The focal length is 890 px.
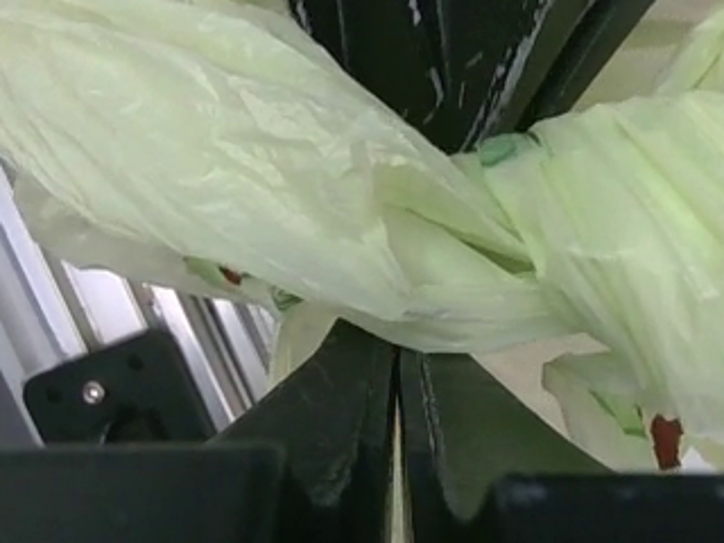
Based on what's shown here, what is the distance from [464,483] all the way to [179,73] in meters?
0.073

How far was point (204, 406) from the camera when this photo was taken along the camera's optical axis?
38.1 cm

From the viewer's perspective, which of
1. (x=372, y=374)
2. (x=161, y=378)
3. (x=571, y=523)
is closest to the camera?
(x=571, y=523)

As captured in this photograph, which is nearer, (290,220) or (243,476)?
(243,476)

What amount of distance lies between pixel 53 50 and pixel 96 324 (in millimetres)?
266

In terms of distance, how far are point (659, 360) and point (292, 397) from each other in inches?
1.89

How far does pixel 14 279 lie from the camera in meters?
0.382

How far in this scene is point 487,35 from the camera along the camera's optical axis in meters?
0.138

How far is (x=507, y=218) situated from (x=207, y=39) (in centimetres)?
4.9

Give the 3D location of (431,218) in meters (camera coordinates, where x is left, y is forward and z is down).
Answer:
(-0.009, 0.118, -0.007)

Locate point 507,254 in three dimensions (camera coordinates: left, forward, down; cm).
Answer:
(-1.9, 11.8, -0.2)

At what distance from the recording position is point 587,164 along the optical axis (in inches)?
4.76

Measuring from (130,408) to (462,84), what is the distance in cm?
27.7

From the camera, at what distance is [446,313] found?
0.370 feet

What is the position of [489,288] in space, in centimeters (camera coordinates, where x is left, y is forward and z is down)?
(-1.6, 11.4, 0.2)

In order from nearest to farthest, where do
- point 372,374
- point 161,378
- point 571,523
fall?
point 571,523 → point 372,374 → point 161,378

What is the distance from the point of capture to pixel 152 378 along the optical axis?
37.6 cm

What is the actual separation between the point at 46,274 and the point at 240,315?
8.4 cm

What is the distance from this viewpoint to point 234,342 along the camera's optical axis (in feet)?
1.230

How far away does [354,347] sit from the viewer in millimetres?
114

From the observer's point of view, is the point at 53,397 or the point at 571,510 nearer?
the point at 571,510

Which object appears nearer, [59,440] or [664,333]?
[664,333]

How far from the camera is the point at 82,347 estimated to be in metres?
0.385
